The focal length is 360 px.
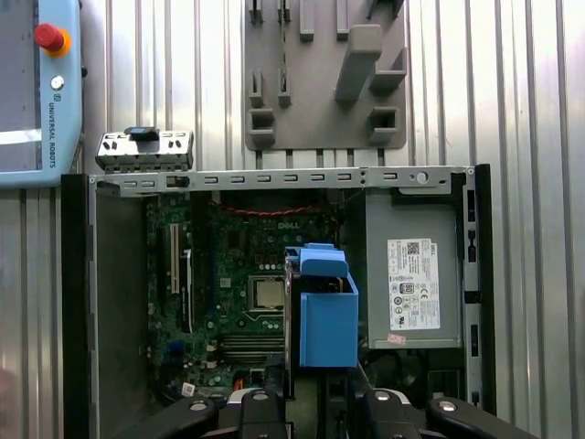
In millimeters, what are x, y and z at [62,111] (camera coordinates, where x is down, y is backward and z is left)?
(-137, -435, 280)

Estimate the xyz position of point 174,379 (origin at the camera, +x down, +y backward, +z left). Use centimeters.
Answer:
(19.0, -44.0, 14.6)

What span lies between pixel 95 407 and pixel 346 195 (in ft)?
1.060

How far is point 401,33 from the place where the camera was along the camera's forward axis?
18.35 inches

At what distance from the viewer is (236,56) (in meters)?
0.476

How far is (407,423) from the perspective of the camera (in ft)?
0.303

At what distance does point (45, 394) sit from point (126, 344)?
0.191 metres

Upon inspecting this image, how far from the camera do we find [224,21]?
477 mm

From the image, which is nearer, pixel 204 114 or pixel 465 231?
pixel 465 231

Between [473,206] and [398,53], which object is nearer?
[473,206]

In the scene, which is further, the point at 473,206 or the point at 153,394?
the point at 153,394

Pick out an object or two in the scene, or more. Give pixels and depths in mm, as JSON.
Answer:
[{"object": "pale grey metal power-supply box", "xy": [411, 275], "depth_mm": 309}, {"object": "light blue pendant", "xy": [37, 101], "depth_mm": 443}]

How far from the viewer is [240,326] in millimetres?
450

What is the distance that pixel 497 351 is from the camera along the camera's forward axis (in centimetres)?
46.3

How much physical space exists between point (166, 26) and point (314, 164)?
0.272m

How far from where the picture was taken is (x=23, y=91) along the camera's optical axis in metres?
0.447

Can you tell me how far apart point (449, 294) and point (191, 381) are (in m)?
0.321

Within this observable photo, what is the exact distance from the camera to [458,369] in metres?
0.305
